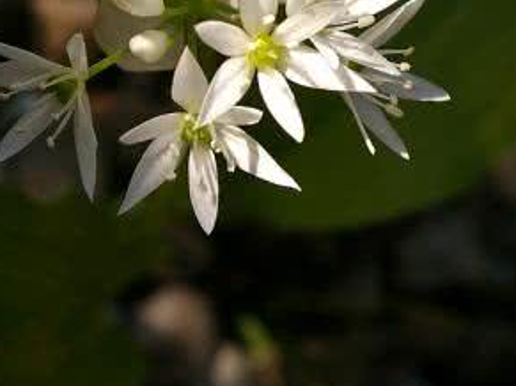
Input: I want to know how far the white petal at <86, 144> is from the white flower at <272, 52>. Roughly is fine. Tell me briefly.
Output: Estimated: 2 cm.
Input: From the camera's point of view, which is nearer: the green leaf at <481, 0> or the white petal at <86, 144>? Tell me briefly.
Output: It looks like the white petal is nearer.
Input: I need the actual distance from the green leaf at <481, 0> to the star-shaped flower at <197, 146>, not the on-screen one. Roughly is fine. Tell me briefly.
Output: Close to 7 cm.
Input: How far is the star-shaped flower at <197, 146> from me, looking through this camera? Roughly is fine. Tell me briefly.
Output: That's 17 cm.
